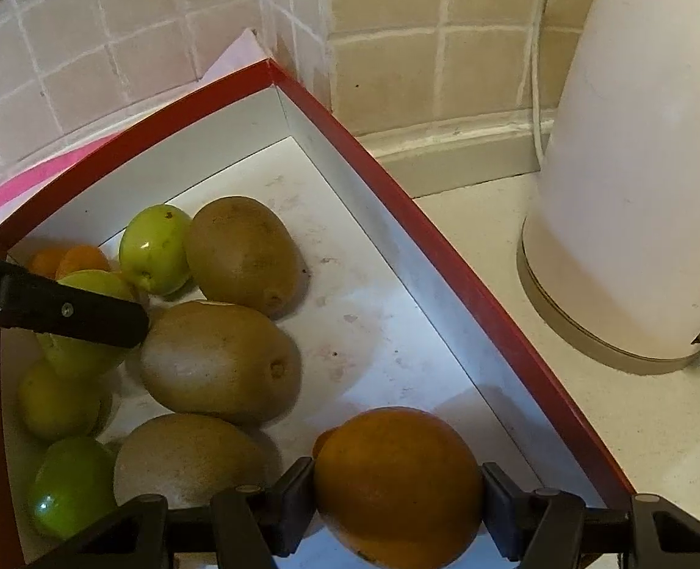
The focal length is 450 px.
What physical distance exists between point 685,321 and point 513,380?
12.8 cm

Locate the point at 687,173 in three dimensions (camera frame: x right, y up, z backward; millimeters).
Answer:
(137, 53, -149)

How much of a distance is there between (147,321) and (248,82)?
0.555 ft

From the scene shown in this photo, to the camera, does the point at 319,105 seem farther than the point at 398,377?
Yes

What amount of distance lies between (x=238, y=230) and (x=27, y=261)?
0.608ft

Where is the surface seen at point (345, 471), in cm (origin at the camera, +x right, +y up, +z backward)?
(-0.2, -4.8, -11.0)

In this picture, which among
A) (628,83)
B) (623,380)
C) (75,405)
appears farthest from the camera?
(623,380)

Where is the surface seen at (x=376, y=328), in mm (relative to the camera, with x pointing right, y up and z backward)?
(12, -21, -211)

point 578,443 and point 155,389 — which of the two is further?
point 155,389

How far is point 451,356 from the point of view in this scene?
19.9 cm

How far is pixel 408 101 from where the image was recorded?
0.973ft

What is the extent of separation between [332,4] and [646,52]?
16.9cm

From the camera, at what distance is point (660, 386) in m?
0.229

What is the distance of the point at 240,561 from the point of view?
0.062m

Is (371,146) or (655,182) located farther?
(371,146)

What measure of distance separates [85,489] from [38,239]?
0.607 ft

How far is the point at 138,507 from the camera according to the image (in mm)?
78

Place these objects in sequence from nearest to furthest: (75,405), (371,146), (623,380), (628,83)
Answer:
1. (628,83)
2. (75,405)
3. (623,380)
4. (371,146)

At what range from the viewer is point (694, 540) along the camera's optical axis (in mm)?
54

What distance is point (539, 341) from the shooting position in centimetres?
26.1

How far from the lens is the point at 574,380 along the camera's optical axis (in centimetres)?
24.1

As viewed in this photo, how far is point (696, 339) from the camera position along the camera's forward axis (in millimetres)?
203

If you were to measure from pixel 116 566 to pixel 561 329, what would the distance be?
0.265 metres
